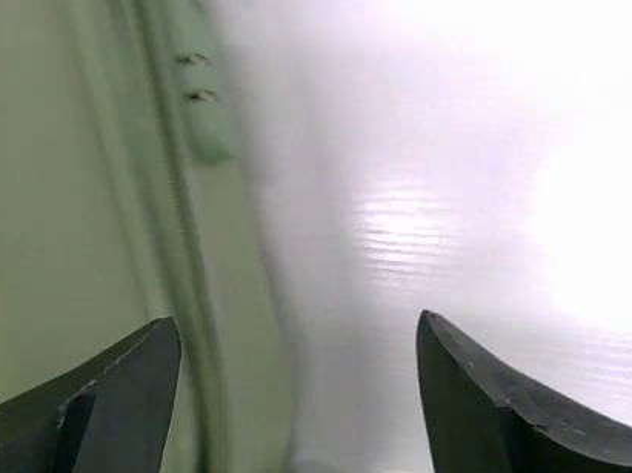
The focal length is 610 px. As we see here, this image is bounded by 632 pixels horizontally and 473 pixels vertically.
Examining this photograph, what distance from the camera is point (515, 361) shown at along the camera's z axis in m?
0.28

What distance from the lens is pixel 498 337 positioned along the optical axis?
283 mm

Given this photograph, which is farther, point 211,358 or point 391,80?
point 391,80

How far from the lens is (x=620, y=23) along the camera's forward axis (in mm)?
273

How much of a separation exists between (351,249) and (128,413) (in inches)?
8.24

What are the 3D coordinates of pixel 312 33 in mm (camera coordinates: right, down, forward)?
(-2, -108, 325)

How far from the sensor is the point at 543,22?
0.28 meters

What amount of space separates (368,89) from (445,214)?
7.5 centimetres

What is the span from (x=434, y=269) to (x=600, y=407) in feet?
0.31

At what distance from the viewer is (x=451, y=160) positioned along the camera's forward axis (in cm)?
29.4

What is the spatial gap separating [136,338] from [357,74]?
0.22 metres

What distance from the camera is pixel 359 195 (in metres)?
0.31

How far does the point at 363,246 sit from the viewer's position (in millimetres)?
308

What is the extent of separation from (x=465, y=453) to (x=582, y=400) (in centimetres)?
19.5

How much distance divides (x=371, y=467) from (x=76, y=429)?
0.786 ft

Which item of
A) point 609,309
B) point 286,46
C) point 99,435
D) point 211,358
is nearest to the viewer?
point 99,435

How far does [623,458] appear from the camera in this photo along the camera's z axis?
0.199 ft

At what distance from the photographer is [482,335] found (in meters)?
0.29

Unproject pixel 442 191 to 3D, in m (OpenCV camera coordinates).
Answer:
(0.061, -0.022, 0.295)

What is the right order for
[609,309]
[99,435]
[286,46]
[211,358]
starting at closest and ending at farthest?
[99,435], [211,358], [609,309], [286,46]

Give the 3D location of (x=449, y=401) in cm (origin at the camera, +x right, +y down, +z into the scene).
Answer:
(2.5, 3.1, 11.4)

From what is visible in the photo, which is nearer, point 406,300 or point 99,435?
point 99,435
